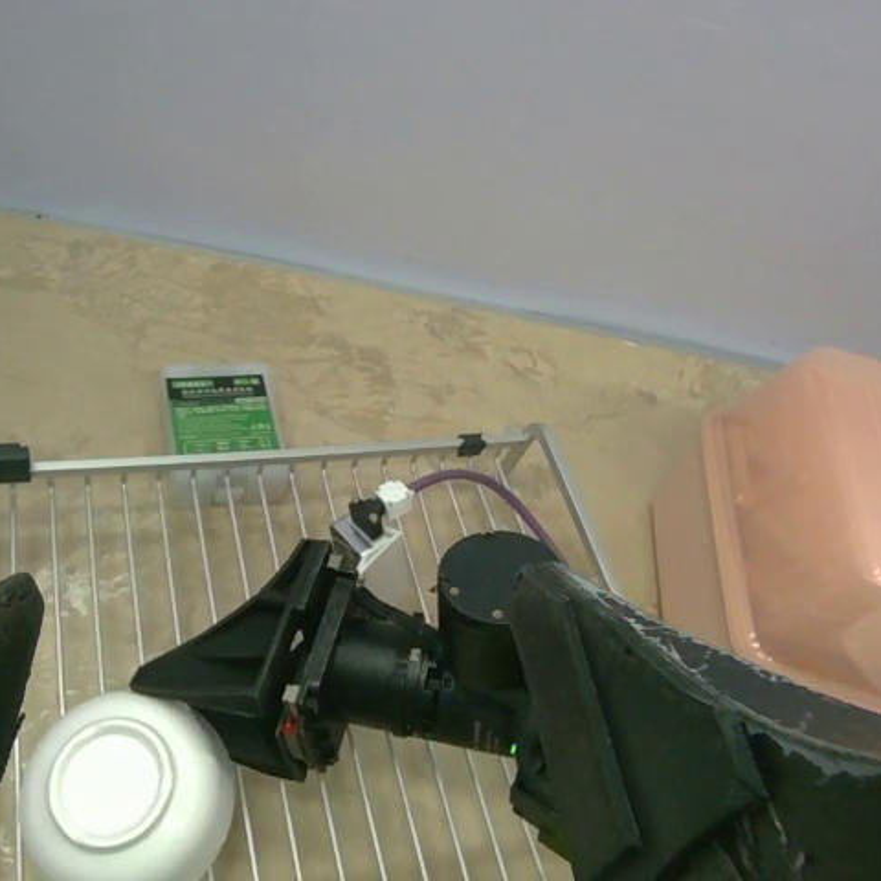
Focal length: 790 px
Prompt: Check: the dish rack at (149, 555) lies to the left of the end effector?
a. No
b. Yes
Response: b.

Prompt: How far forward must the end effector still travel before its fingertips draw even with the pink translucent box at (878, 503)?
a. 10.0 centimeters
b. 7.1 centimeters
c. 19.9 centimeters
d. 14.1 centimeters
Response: c.

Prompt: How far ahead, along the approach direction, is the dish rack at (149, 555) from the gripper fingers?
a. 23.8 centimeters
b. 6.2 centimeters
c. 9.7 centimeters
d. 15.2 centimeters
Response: a.

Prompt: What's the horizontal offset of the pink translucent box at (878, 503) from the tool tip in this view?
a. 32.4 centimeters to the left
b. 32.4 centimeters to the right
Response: b.

